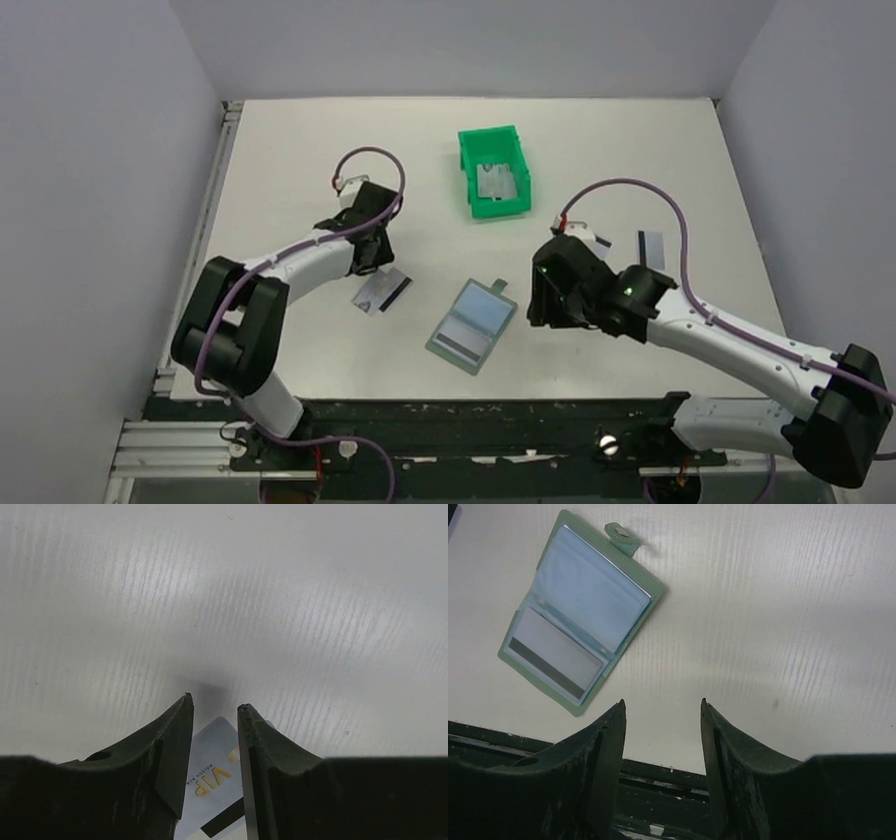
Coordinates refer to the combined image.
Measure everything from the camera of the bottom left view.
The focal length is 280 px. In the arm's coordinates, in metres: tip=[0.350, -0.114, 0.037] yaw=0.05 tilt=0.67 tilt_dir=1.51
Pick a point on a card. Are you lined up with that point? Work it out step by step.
Card: pixel (209, 777)
Where the gripper would land, going straight down: (212, 699)
Error right in the image ≈ -0.003 m
Error up in the image ≈ -0.054 m
Image right, in the arm's axes = (cos(yaw), sin(yaw)) = (cos(0.05), sin(0.05)) = (0.999, 0.050)
Image up, in the arm's axes = (-sin(yaw), cos(yaw)) = (-0.050, 0.999)
Move = error right · image right + error up · image up = -0.003 · (0.999, 0.050) + (-0.054) · (-0.050, 0.999) = (0.000, -0.054) m
Target = tip + move = (0.350, -0.114) + (0.000, -0.054) = (0.350, -0.168) m
Distance to move = √(0.000² + (-0.054)²) = 0.054 m
Lined up (within 0.02 m)? 0.054 ≥ 0.02, so no
